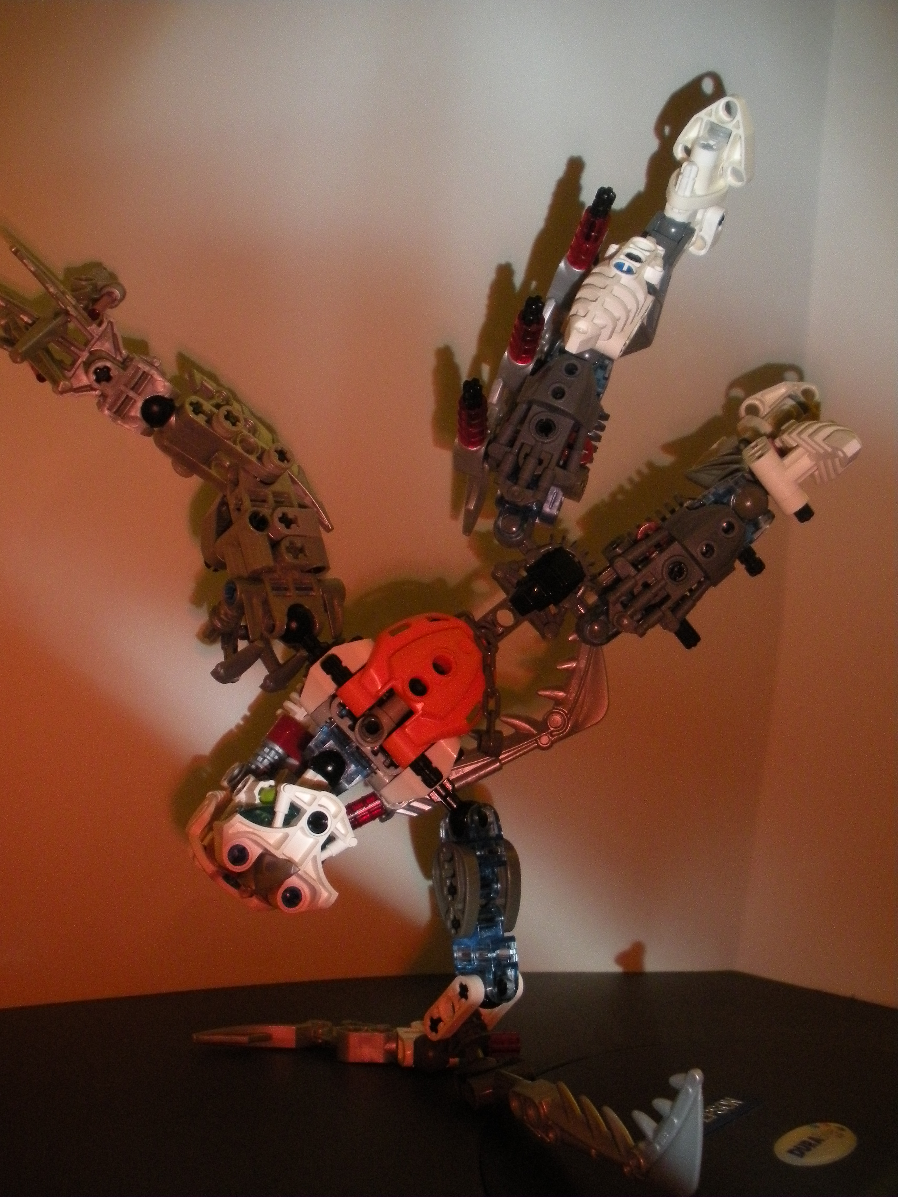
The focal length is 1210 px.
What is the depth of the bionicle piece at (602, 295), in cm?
34.3
